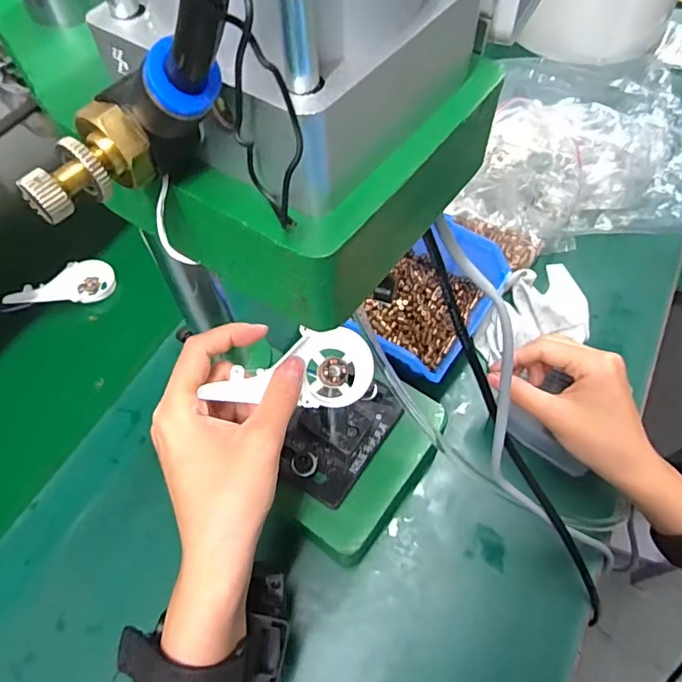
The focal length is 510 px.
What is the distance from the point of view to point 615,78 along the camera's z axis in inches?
25.28

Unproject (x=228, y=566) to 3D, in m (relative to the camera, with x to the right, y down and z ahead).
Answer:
(-0.051, 0.103, 0.229)

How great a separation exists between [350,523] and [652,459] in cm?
19.3

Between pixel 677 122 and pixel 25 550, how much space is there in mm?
773

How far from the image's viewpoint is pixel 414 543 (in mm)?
363

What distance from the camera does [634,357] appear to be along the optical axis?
439mm

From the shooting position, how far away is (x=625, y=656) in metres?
0.91

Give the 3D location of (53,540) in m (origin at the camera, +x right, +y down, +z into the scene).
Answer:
(-0.210, 0.146, 0.369)

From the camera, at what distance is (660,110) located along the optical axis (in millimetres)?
599

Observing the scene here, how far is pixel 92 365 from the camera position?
50.5 cm

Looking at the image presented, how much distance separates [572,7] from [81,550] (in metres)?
0.78

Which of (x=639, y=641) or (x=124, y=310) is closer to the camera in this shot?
(x=124, y=310)

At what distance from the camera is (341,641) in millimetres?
333

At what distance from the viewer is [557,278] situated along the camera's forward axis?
1.571 ft

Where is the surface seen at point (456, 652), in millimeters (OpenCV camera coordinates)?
(75, 202, 327)

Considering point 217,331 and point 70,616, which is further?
point 70,616

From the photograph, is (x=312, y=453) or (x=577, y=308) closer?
(x=312, y=453)

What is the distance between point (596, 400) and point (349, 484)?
6.65 inches

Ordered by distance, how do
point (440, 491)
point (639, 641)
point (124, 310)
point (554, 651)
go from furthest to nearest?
1. point (639, 641)
2. point (124, 310)
3. point (440, 491)
4. point (554, 651)

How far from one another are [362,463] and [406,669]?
0.435 feet

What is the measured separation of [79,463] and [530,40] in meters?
0.73

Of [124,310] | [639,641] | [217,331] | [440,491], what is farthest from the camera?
[639,641]

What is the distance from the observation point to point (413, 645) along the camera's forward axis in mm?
330
